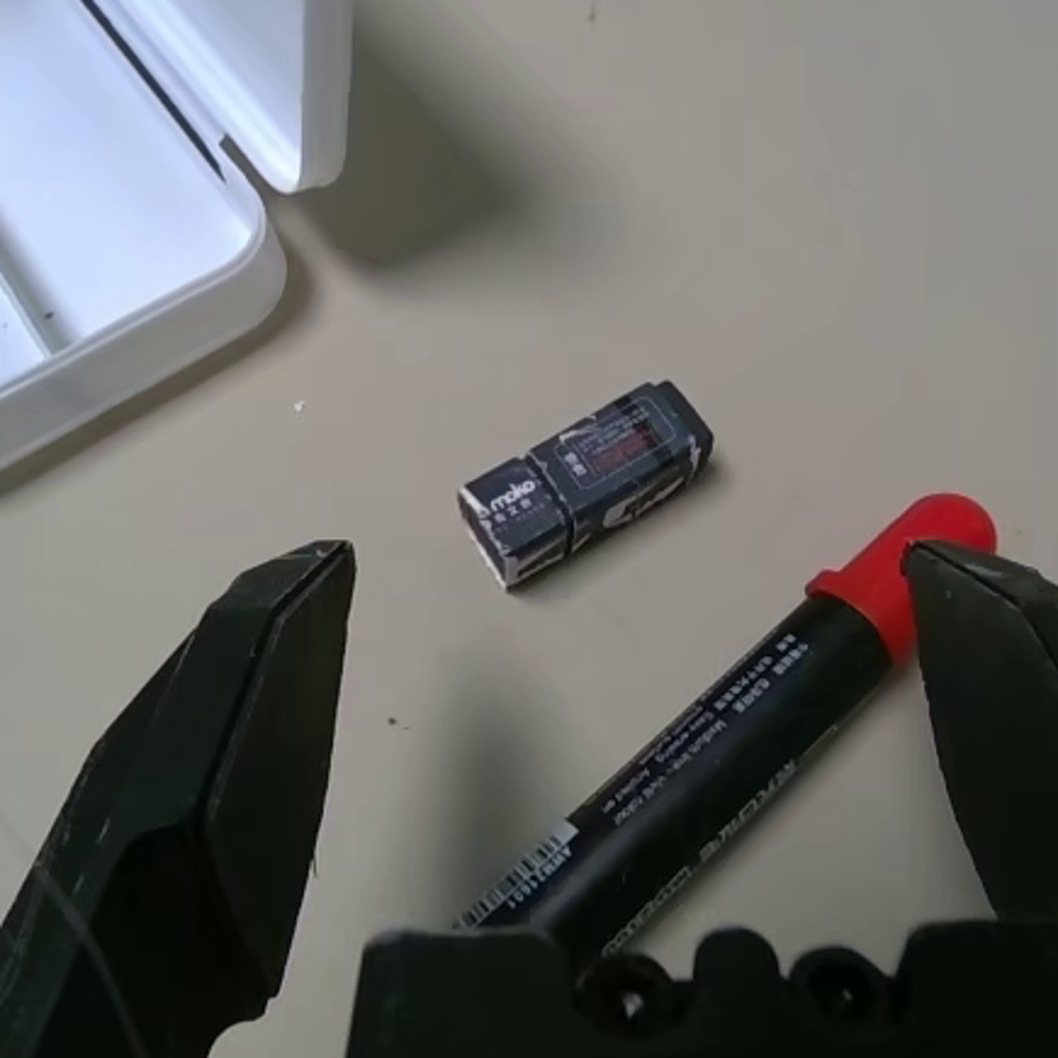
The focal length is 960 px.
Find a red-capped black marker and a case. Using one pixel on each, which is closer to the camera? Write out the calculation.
Red-capped black marker: at (623, 854), depth: about 13.6 cm
Case: at (27, 229), depth: about 19.1 cm
Depths: 13.6 < 19.1
Closer to the camera: red-capped black marker
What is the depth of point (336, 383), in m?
0.184
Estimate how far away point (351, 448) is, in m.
0.177
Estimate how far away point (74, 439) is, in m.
0.179
